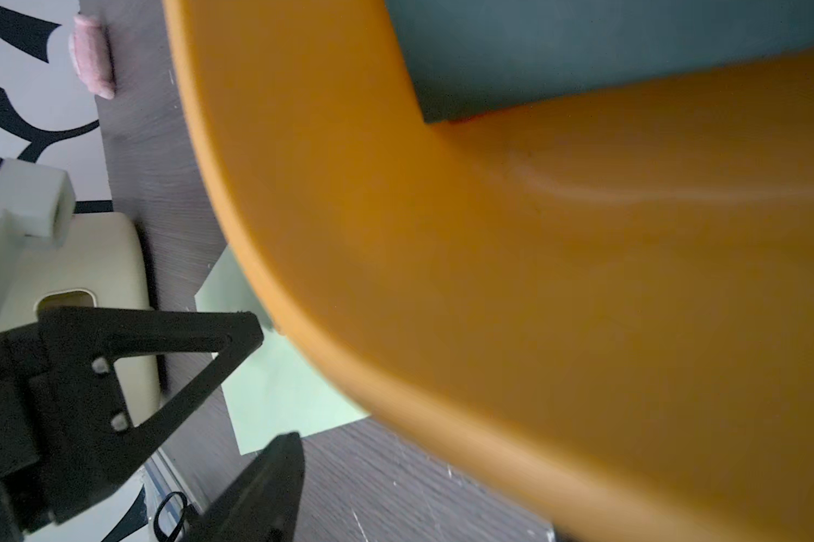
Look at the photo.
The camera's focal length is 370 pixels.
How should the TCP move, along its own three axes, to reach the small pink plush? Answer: left 31 centimeters / up 9 centimeters / forward 30 centimeters
